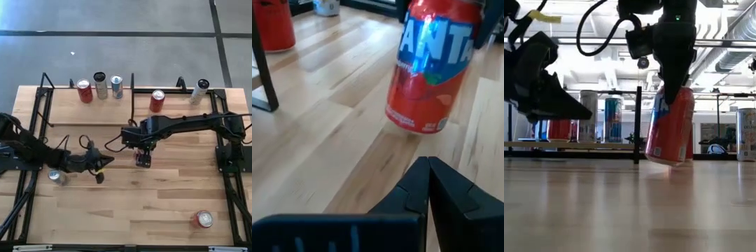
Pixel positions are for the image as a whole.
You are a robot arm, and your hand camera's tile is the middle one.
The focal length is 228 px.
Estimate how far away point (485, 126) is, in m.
0.27
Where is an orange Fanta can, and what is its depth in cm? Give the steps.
Location: (429, 66)
Endpoints: (397, 54), (465, 71)
Apparent size = √((465 - 397)² + (71 - 54)²) = 70 px
Actual size ≈ 5.9 cm
Distance from the camera = focal length × actual size / apparent size = 228 × 5.9 / 70 = 19.2 cm
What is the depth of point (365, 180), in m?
0.19
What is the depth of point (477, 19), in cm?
16.5
